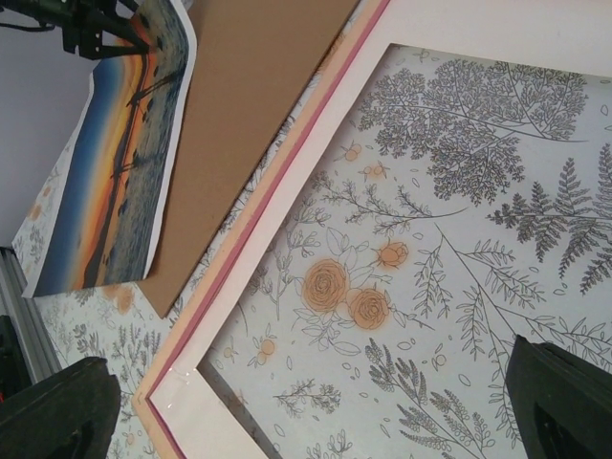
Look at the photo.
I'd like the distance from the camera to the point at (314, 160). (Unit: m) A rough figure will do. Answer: I'd estimate 0.34 m.
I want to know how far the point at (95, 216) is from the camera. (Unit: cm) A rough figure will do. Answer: The depth is 54 cm.
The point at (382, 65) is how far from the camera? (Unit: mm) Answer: Maybe 335 mm.
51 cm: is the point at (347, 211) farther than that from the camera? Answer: no
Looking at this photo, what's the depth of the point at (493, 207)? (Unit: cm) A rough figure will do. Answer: 25 cm or so.
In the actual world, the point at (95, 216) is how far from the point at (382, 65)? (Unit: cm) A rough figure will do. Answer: Estimated: 41 cm.
